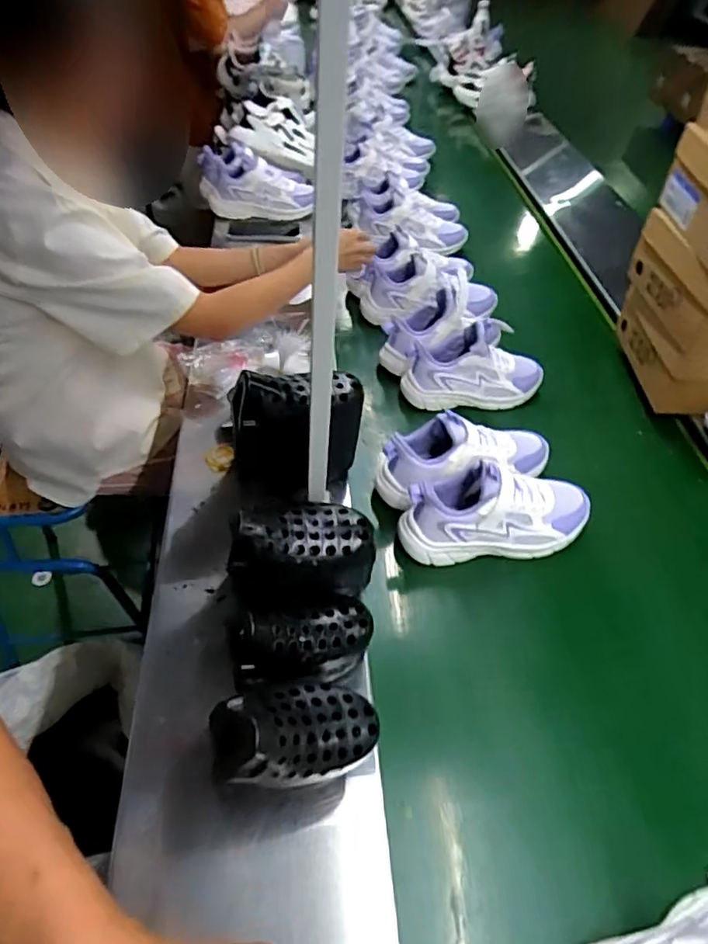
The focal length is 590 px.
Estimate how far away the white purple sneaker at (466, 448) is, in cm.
81.0
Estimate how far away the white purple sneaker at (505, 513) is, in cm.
74.5
